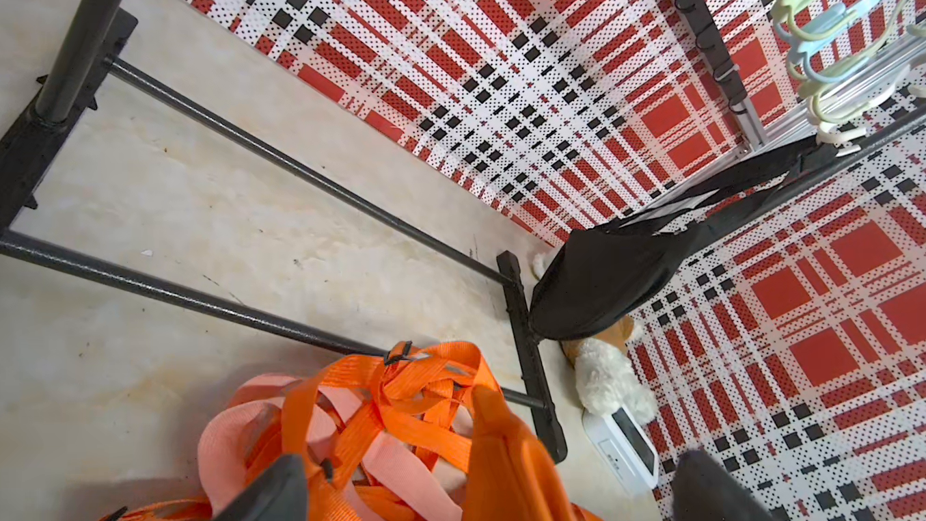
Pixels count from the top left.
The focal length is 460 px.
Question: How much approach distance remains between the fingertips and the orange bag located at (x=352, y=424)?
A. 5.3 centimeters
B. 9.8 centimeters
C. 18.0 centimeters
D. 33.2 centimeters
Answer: C

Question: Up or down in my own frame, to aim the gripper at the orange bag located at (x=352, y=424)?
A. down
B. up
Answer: A

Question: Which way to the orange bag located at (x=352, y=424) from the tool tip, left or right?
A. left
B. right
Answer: A

